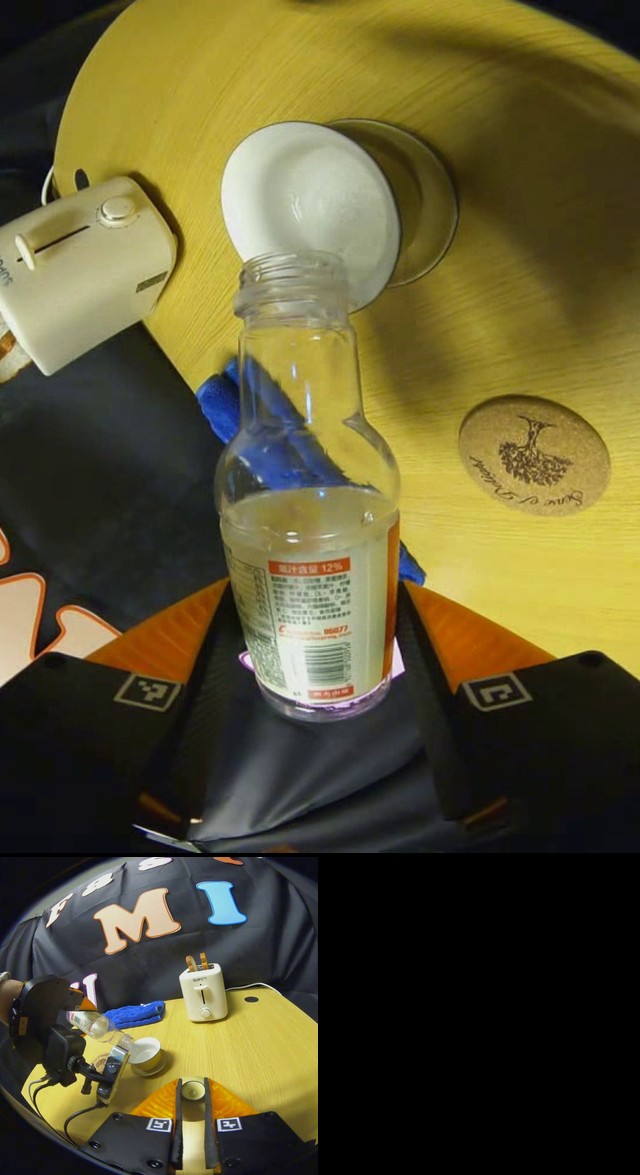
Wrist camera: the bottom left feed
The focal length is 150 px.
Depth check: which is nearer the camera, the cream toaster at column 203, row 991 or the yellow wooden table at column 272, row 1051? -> the yellow wooden table
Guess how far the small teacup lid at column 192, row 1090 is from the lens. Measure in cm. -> 12.0 cm
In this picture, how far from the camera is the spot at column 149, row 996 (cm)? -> 73.0 cm
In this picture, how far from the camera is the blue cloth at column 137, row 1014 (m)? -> 0.556 m
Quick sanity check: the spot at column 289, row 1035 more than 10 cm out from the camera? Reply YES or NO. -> YES
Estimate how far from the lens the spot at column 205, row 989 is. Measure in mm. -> 338 mm
